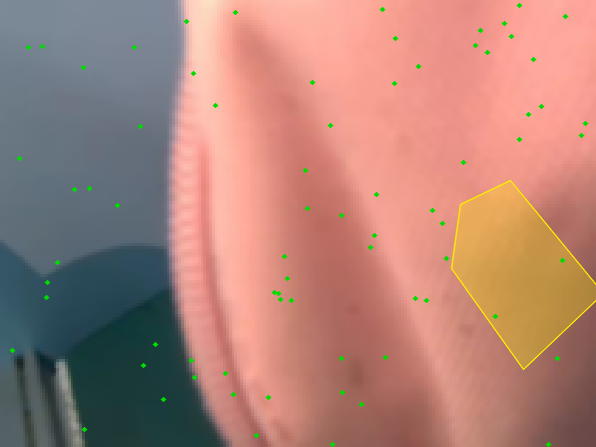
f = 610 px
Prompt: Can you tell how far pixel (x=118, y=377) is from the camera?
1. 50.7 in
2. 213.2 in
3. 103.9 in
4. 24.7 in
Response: 4.

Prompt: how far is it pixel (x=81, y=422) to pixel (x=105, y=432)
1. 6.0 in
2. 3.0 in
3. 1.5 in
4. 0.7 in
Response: 3.

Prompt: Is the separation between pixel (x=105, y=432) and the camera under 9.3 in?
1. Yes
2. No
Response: 2.

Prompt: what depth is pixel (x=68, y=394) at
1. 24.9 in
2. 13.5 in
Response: 1.

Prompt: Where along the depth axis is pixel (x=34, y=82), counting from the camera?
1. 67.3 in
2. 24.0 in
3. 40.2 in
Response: 2.

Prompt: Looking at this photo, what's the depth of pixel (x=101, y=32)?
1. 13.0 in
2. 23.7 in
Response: 2.

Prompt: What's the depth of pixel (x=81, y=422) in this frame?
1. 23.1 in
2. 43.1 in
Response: 1.

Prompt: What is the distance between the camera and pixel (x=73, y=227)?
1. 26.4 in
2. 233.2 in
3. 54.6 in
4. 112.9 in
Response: 1.

